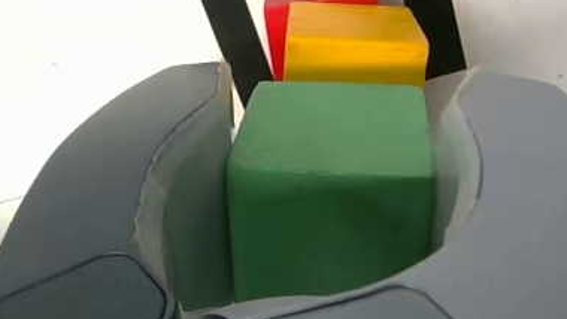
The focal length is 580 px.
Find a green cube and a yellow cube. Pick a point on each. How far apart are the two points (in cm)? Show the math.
Green cube: pixel (331, 190), depth: about 10.9 cm
Yellow cube: pixel (339, 43), depth: about 16.6 cm
Difference in the image plane: about 3.7 cm
Depth difference = 16.6 - 10.9 = 5.7 cm
Straight-line distance = sqrt(difference in the image plane^2 + depth difference^2) = sqrt(3.7^2 + 5.7^2) = 6.8 cm
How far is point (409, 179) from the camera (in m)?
0.106
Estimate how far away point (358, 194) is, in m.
0.108
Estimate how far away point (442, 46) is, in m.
0.244
